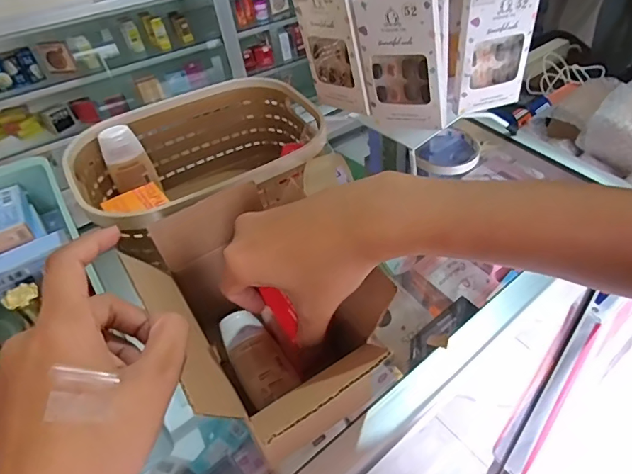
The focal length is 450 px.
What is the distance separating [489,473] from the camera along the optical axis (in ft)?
3.852

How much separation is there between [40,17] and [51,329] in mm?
1592

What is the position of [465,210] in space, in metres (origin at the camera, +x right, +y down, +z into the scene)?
(0.079, -0.015, 0.229)

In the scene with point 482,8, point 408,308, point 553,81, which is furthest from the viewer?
point 553,81

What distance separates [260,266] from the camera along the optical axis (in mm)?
255

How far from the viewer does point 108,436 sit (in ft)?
0.673

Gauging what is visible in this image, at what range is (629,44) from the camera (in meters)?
0.987

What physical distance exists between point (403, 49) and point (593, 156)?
0.478m

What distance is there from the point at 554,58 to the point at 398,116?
833 millimetres

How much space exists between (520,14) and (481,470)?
1202 mm

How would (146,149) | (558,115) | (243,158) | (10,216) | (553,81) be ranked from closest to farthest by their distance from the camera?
(10,216)
(146,149)
(243,158)
(558,115)
(553,81)

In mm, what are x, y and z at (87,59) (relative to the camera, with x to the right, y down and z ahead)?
(-732, -587, 1561)

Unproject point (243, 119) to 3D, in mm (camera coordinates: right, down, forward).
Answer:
(-78, -133, 513)

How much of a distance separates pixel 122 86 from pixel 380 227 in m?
1.702

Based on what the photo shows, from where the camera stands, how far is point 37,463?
7.62 inches

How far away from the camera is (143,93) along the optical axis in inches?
67.84

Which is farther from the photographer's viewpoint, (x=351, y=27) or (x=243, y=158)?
(x=243, y=158)

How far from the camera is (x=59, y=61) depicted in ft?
5.072

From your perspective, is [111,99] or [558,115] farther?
[111,99]

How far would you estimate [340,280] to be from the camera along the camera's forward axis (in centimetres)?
24.7

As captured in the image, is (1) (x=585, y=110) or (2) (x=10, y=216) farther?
(1) (x=585, y=110)

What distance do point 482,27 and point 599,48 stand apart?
976mm

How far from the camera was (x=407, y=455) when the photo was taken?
4.025 ft
